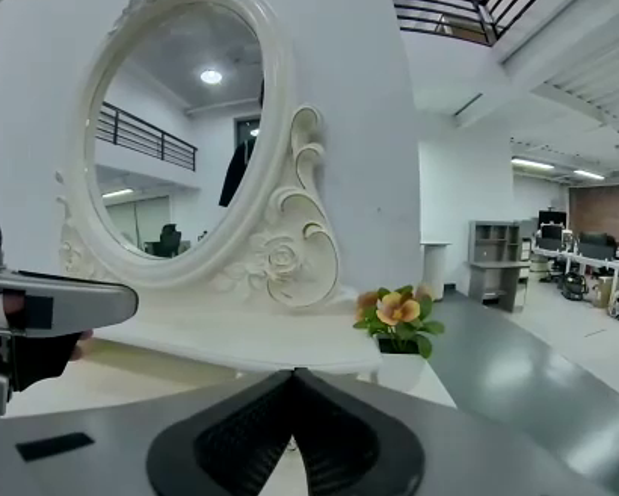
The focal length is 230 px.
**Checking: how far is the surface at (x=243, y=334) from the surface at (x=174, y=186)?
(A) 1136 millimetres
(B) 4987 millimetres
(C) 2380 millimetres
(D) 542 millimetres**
B

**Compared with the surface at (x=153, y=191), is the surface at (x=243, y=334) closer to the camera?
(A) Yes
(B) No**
A

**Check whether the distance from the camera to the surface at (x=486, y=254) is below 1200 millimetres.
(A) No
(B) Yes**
A

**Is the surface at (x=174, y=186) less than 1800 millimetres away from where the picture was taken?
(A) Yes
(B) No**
B

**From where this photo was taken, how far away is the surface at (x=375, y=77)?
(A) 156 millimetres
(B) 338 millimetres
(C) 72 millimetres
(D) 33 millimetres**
B

